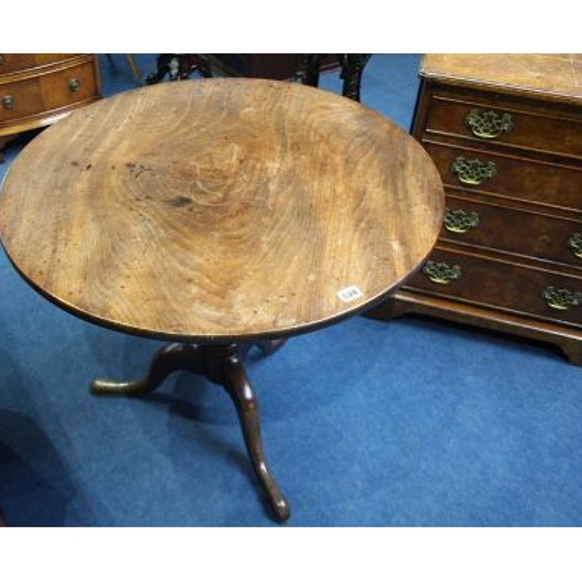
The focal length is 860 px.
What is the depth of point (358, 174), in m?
1.52
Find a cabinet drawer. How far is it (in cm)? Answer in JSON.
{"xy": [38, 93], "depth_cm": 270.1}
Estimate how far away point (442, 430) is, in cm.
190.7
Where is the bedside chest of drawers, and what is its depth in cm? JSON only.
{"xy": [20, 93], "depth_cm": 266.4}
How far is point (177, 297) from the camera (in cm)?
131.0
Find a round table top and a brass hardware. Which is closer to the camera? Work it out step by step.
Round table top: at (220, 211), depth ≈ 145.6 cm
Brass hardware: at (488, 124), depth ≈ 178.2 cm
Compare the depths: 145.6 < 178.2
Closer: round table top
